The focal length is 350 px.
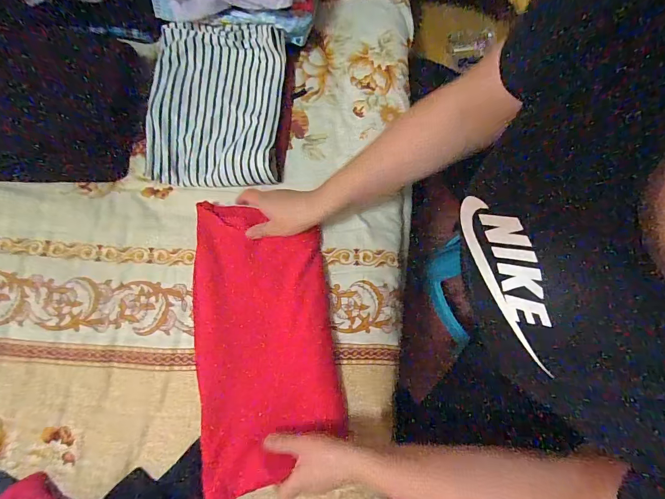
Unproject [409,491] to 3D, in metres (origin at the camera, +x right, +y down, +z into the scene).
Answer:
(0.078, 0.245, 0.355)

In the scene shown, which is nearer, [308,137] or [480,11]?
[308,137]

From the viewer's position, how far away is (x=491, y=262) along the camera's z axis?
298mm

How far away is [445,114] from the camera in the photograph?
0.38 m

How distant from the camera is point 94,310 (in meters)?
0.49

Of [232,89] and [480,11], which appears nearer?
[232,89]

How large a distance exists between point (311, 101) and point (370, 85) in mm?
101

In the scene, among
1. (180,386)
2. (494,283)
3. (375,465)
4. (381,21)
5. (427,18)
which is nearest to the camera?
(494,283)

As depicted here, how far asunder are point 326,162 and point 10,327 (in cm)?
50.0

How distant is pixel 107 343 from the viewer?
1.582 ft

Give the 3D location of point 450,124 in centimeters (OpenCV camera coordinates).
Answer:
(12.8, -13.6, 38.0)

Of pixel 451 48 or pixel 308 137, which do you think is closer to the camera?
pixel 308 137

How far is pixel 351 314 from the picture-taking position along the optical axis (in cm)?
49.8

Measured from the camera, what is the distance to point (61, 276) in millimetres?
499

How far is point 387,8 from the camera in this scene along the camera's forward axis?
0.61 m

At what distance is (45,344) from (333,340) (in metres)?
0.39

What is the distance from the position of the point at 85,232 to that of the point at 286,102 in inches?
14.20

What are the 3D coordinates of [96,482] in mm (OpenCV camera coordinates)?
(-302, 297, 449)

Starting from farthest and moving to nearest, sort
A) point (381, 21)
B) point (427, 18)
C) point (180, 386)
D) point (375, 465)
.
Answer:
point (427, 18) → point (381, 21) → point (180, 386) → point (375, 465)

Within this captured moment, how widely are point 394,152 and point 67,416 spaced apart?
0.55 metres

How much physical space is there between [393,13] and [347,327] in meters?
0.54

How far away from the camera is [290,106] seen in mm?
560

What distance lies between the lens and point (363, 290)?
510 mm
